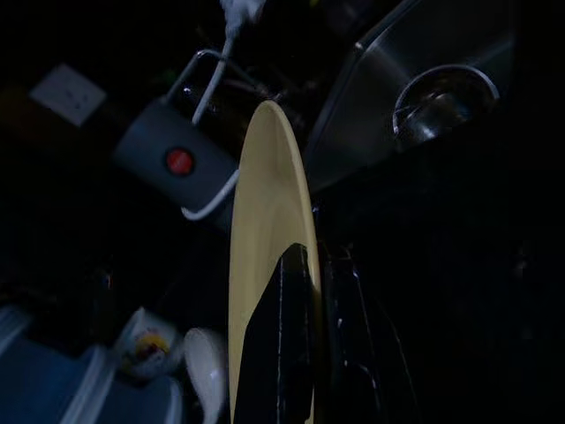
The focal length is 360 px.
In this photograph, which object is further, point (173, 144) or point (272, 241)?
point (173, 144)

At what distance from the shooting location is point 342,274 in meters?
0.08

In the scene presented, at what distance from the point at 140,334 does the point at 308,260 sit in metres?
0.47

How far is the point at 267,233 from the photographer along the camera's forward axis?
0.23 meters

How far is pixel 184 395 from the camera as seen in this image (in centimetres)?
40.2

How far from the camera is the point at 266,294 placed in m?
0.08

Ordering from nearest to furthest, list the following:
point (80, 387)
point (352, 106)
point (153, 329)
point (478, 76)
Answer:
point (80, 387)
point (153, 329)
point (478, 76)
point (352, 106)

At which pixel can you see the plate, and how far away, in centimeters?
(265, 203), 23.1 centimeters

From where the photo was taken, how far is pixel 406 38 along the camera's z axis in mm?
759

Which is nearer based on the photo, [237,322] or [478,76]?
[237,322]

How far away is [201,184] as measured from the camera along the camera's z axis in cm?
54.6

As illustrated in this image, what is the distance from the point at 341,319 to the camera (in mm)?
71

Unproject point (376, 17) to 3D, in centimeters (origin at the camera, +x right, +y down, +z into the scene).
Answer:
(21.2, -44.0, 81.9)

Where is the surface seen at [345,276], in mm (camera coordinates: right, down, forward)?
(14, 15, 81)

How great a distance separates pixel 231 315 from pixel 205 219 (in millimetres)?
349

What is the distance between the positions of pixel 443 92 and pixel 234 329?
0.58 meters

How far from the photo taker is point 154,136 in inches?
20.44

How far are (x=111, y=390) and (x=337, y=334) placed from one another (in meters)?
0.40
